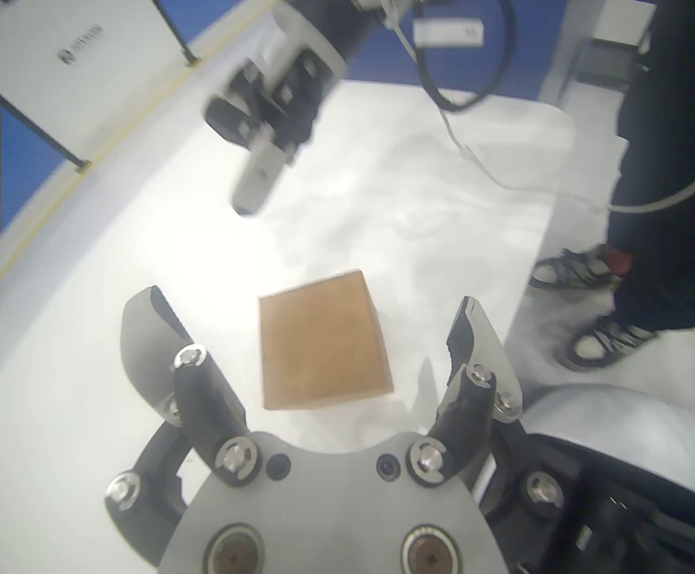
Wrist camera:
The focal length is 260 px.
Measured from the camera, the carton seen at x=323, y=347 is 16.5 cm away.
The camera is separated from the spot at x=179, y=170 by 45.2 cm.
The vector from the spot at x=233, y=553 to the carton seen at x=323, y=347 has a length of 12.1 cm.
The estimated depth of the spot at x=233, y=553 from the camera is 4.5 cm.
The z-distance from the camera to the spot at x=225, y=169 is 41.7 cm.
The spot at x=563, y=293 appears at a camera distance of 81.8 cm.
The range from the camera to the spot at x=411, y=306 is 24.8 cm.
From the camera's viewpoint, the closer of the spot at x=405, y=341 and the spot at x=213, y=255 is the spot at x=405, y=341.
